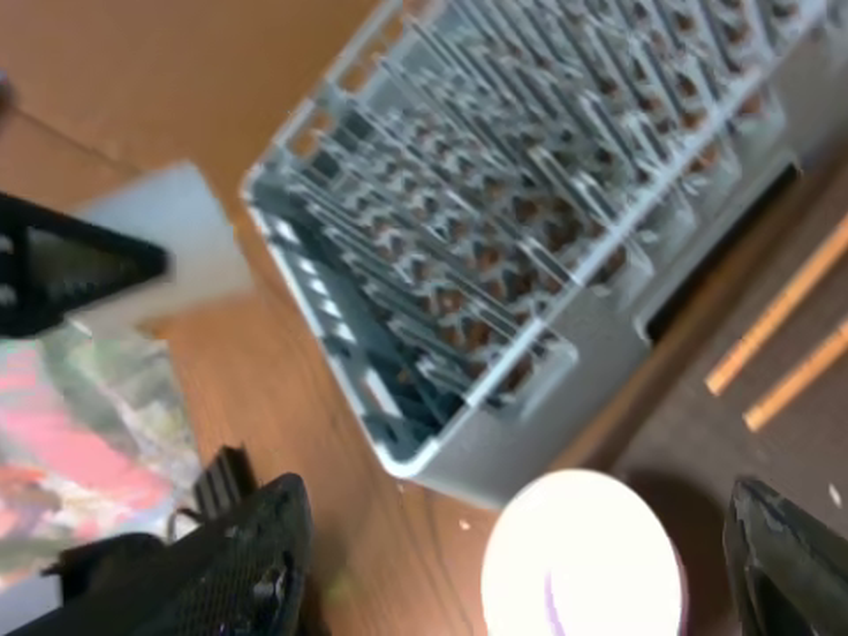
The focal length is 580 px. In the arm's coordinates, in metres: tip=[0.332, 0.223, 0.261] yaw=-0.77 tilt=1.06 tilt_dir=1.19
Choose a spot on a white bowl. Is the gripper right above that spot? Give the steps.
White bowl: pixel (585, 557)
Spot straight below the gripper: (814, 601)
Offset right in the image ≈ -0.122 m
Offset up in the image ≈ 0.027 m
Image right, in the arm's axes = (cos(yaw), sin(yaw)) = (cos(-0.77), sin(-0.77)) = (0.718, -0.696)
Image up, in the arm's axes = (-sin(yaw), cos(yaw)) = (0.696, 0.718)
Move = offset right × image right + offset up × image up = -0.122 × (0.718, -0.696) + 0.027 × (0.696, 0.718) = (-0.069, 0.104) m
Goal = tip + move = (0.332, 0.223) + (-0.069, 0.104) = (0.263, 0.327) m
Distance to move = √((-0.069)² + 0.104²) = 0.125 m
Lined up (within 0.02 m)? 0.125 ≥ 0.02, so no
